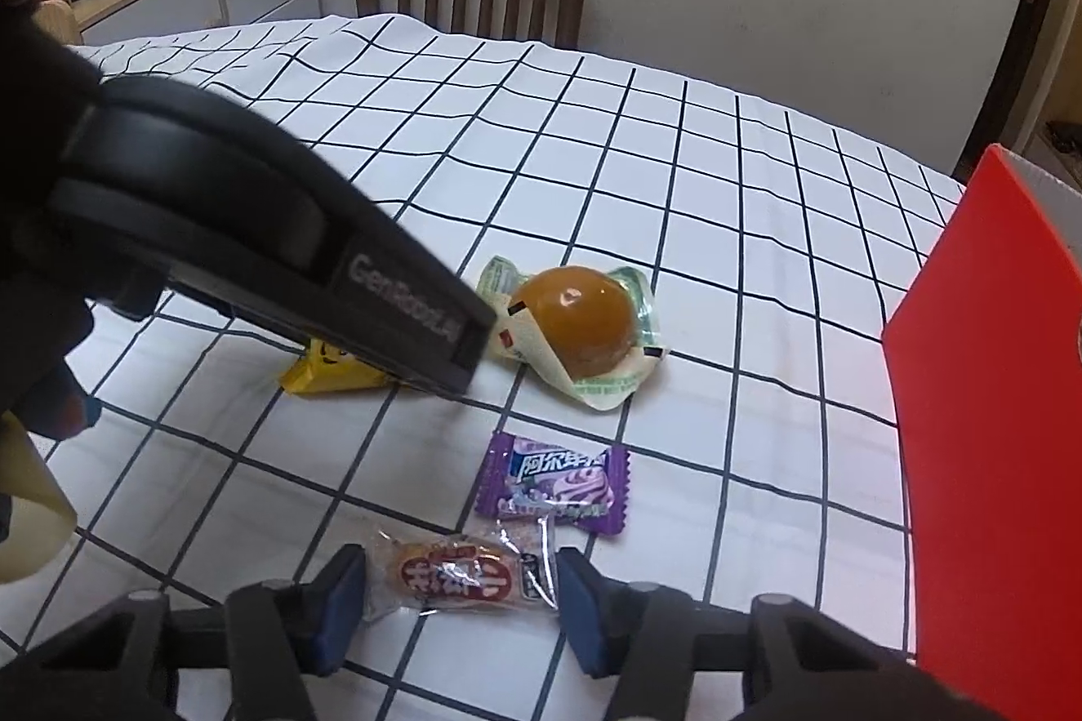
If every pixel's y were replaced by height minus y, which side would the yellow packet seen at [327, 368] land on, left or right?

left

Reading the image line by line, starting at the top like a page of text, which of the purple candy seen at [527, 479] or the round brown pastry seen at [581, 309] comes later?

the purple candy

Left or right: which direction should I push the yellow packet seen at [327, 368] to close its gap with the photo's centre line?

right

